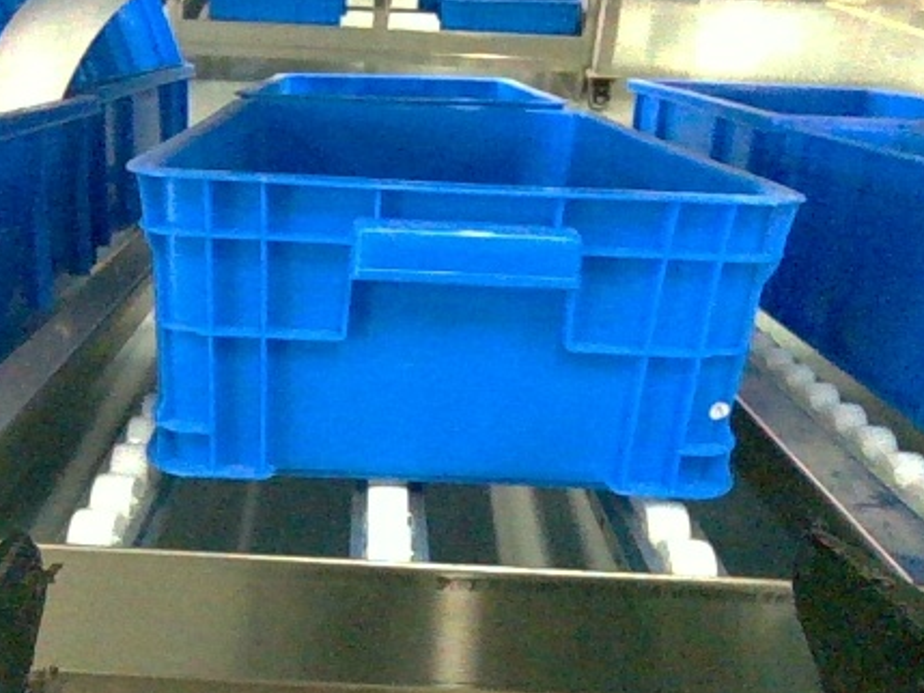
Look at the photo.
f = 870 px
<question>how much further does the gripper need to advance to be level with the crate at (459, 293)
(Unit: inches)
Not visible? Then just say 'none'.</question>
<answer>Along the gripper's pointing direction, the crate at (459, 293) lies ahead of the fingertips by 11.5 inches.</answer>
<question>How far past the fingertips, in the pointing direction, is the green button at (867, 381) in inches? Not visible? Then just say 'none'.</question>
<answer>none</answer>
